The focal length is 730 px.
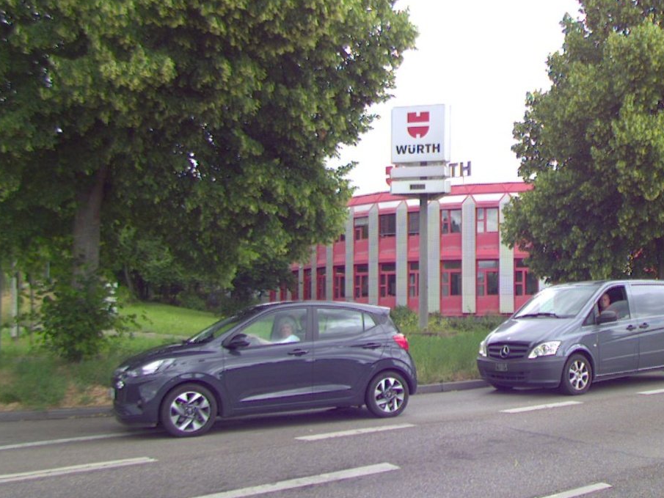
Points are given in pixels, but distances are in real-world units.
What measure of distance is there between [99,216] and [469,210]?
28.7m

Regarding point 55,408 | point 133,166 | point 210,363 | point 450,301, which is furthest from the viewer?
point 450,301

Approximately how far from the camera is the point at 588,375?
10.9 meters

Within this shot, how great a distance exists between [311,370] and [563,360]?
4221mm

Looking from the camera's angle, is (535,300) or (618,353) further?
(535,300)

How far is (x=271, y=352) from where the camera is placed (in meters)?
8.67

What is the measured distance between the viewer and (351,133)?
12626 millimetres

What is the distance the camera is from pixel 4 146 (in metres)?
11.2

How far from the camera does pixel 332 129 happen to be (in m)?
11.9

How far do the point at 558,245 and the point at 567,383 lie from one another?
8.26 m

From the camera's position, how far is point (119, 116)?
33.4ft

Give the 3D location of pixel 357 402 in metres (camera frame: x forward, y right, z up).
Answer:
(9.10, 0.33, -1.84)

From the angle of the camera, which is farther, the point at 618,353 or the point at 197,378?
the point at 618,353

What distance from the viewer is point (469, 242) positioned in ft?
130

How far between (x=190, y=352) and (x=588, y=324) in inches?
247

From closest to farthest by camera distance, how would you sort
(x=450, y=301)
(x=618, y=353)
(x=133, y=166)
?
(x=618, y=353) < (x=133, y=166) < (x=450, y=301)

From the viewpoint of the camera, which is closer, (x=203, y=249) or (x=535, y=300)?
(x=535, y=300)

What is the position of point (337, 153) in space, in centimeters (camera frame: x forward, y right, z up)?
(1270, 14, 157)

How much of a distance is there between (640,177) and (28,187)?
12214 millimetres

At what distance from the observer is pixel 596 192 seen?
56.7 feet

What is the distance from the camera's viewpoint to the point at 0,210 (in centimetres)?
1291

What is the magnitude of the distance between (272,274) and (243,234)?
105ft

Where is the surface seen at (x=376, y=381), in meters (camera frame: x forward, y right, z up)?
(9.08, 0.56, -1.59)
